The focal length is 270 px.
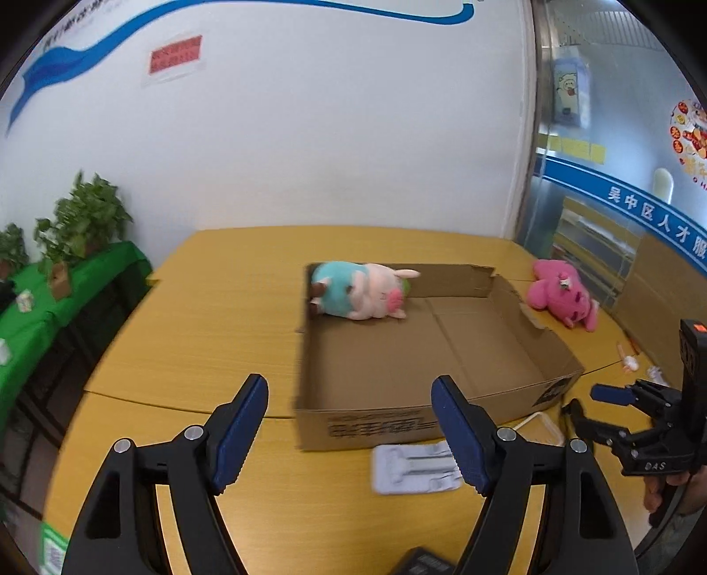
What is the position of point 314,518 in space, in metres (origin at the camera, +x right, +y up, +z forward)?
(-0.037, -0.230, 0.223)

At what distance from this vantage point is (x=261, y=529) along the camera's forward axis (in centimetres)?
20.4

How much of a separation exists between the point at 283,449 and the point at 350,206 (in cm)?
86.3

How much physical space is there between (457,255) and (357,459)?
2.403ft

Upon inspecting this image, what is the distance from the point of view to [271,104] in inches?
27.85

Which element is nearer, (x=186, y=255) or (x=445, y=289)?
(x=445, y=289)

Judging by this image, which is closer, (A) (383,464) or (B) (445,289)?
(A) (383,464)

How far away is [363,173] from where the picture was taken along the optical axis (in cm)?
89.5

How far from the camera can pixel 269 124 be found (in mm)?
749

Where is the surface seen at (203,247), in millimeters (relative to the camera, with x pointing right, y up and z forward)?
(-474, 183, 773)

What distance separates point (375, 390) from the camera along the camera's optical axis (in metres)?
0.37

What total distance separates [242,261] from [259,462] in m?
0.56

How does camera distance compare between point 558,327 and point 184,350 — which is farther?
point 558,327

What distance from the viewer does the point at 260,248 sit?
778 millimetres

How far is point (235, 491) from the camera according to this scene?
236mm

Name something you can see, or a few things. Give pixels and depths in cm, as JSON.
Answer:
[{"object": "shallow cardboard box", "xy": [424, 354], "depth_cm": 44.1}, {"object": "pink plush", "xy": [561, 292], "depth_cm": 52.5}, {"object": "pale plastic tray", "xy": [413, 469], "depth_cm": 26.2}]

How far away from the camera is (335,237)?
0.88 metres

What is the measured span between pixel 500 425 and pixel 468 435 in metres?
0.34
